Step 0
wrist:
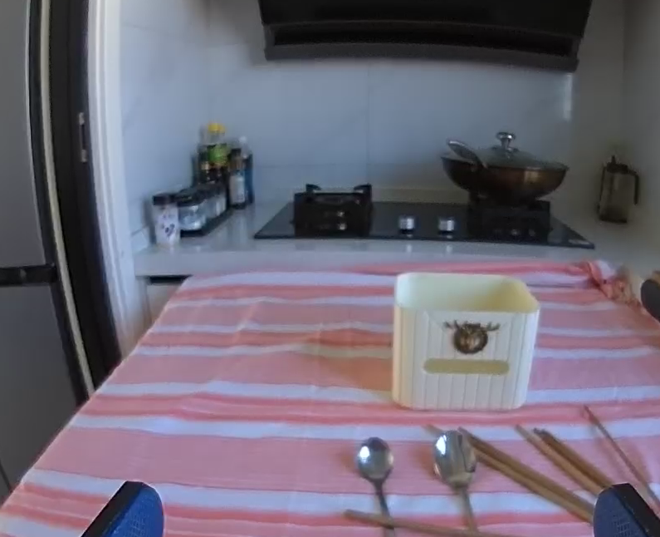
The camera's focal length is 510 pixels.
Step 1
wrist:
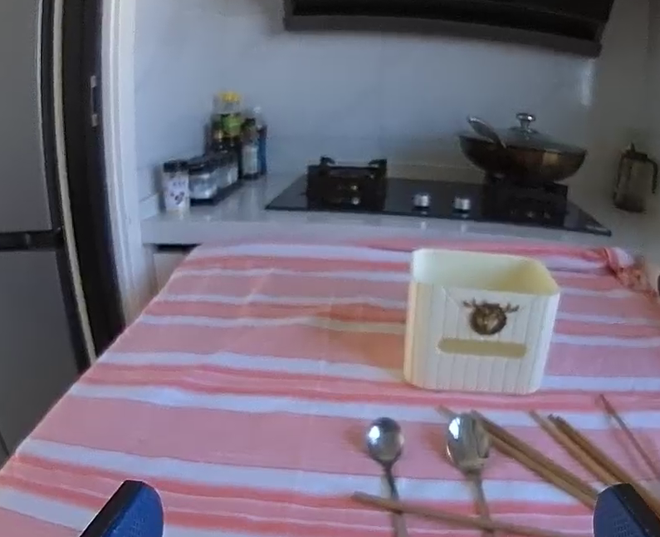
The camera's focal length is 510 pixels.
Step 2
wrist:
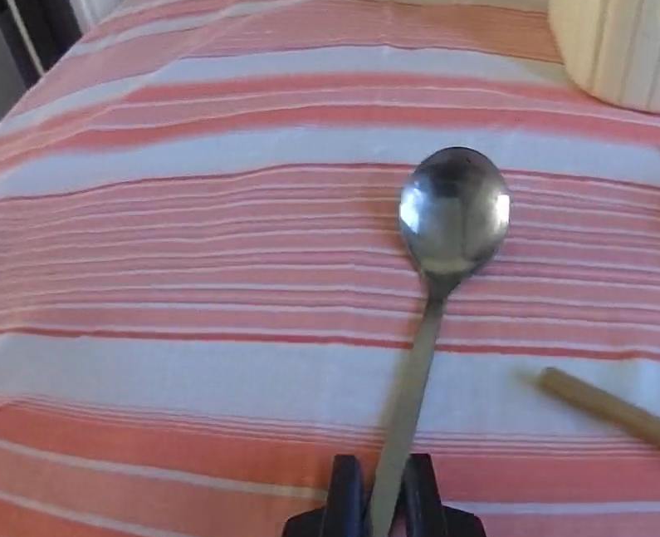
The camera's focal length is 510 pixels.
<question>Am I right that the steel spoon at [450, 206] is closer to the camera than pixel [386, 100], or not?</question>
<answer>yep</answer>
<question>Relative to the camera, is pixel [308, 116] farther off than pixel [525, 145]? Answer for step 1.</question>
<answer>yep</answer>
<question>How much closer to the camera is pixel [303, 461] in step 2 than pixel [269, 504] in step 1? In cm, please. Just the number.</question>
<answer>26.0</answer>
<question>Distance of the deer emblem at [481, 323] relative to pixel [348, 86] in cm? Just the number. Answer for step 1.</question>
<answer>110.8</answer>
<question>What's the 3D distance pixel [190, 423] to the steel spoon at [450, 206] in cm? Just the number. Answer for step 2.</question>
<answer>10.4</answer>
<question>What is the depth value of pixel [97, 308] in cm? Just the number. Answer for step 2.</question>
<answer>17.3</answer>
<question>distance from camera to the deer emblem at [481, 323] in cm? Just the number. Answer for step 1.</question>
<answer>51.3</answer>
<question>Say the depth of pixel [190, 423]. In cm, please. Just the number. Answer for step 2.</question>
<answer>13.8</answer>
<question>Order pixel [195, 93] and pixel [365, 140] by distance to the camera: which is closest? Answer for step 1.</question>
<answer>pixel [195, 93]</answer>
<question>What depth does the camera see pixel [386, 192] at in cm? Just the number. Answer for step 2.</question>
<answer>18.8</answer>
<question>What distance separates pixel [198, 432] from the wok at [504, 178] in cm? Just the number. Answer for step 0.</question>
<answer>86.9</answer>
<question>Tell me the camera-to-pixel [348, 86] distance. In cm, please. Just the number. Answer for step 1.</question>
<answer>144.2</answer>
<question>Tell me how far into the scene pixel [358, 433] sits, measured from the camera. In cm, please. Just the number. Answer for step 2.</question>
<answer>12.9</answer>
